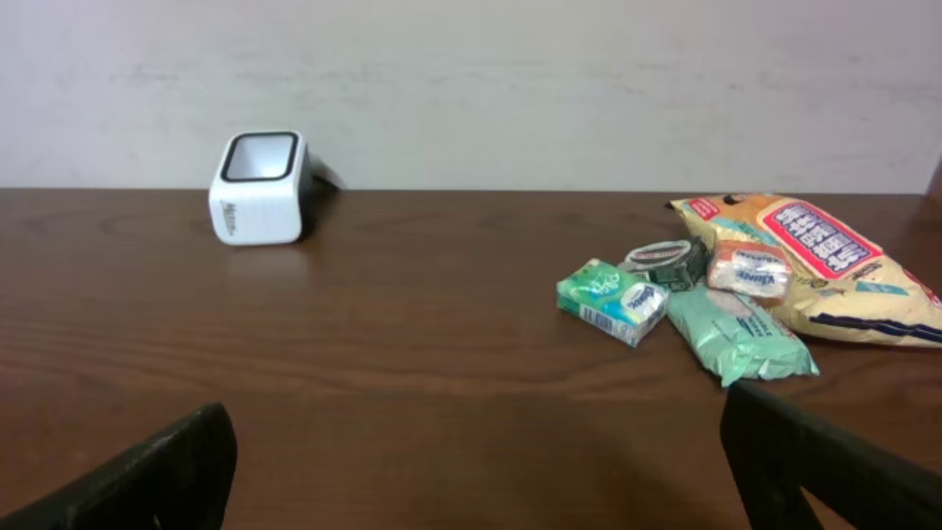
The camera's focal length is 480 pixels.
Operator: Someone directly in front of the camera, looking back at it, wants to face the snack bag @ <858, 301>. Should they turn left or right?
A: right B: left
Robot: B: left
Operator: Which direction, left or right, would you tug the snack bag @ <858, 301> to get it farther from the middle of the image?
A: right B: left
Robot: A: right
